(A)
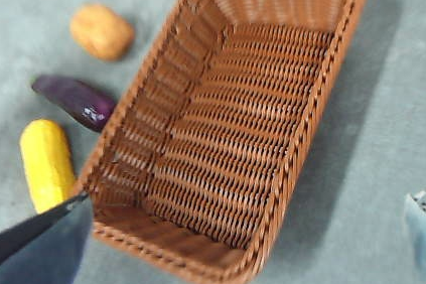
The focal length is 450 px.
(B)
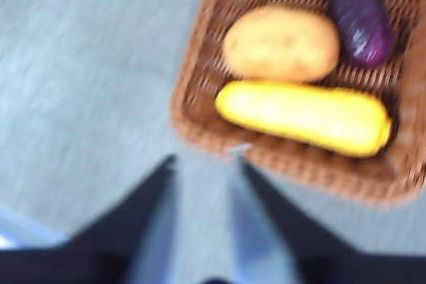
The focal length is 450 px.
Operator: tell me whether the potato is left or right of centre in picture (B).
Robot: right
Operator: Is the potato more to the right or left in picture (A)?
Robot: left
